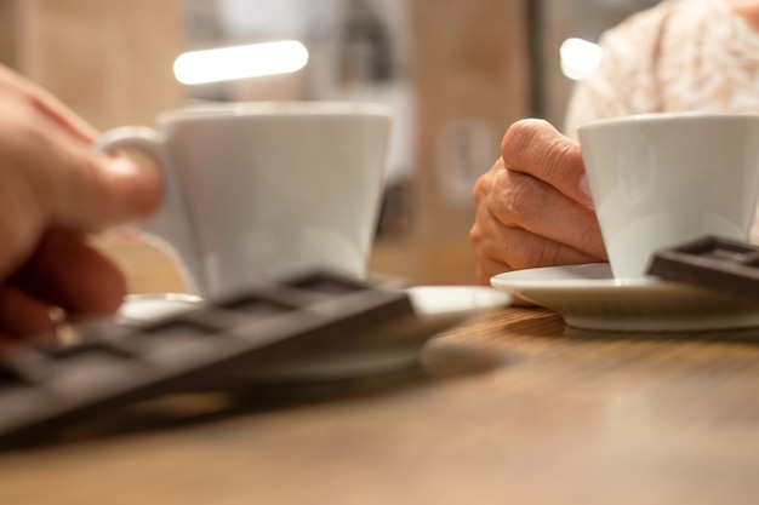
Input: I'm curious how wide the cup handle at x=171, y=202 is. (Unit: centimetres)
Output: 2.0
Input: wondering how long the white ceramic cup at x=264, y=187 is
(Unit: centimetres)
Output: 10.0
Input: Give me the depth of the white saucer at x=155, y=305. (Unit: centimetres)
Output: 53.4
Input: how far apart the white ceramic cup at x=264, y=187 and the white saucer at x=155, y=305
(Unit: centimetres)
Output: 6.9
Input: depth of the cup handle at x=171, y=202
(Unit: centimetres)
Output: 51.5
